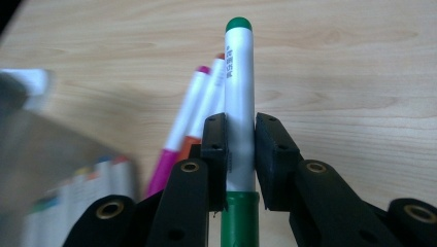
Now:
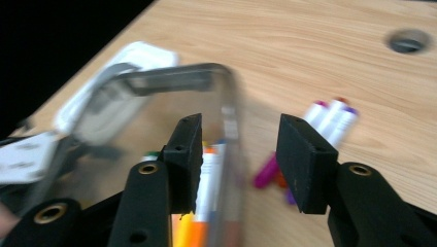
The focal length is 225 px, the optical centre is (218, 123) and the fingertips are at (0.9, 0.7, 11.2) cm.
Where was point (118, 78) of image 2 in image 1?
out of view
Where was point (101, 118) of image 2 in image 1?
out of view
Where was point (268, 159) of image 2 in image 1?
[159, 159]
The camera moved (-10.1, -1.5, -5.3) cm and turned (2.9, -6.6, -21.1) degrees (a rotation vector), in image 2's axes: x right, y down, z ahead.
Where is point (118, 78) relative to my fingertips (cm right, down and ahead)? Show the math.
In image 1: out of view, so can't triangulate
Estimated depth ≈ 23.4 cm
Right of the camera = (x - centre x) × depth / focal length = (118 - 218) × 23.4 / 225 = -10.4 cm
Down from the camera = (y - centre y) × depth / focal length = (78 - 123) × 23.4 / 225 = -4.7 cm
Offset = (right, down, depth) - fingertips = (-10.4, -4.7, 23.4) - (0.9, 0.7, 11.2) = (-11.3, -5.4, 12.2) cm
Between the fingers? no
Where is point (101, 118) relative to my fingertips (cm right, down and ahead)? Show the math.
In image 1: out of view, so can't triangulate
Estimated depth ≈ 24.3 cm
Right of the camera = (x - centre x) × depth / focal length = (101 - 218) × 24.3 / 225 = -12.6 cm
Down from the camera = (y - centre y) × depth / focal length = (118 - 123) × 24.3 / 225 = -0.5 cm
Offset = (right, down, depth) - fingertips = (-12.6, -0.5, 24.3) - (0.9, 0.7, 11.2) = (-13.5, -1.2, 13.1) cm
Between the fingers? no
